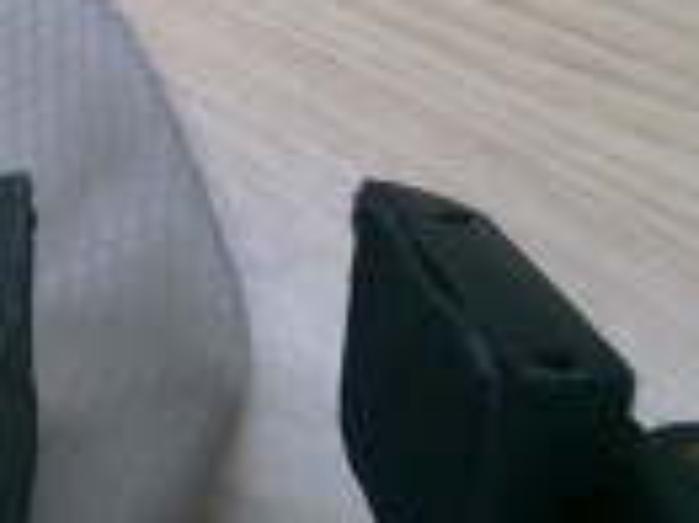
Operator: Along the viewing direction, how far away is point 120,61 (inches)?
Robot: 6.2 in.
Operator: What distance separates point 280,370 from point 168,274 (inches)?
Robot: 0.7 in.
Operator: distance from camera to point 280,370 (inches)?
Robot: 5.5 in.
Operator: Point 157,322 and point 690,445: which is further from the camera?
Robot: Point 157,322.
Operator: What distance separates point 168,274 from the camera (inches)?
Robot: 5.3 in.
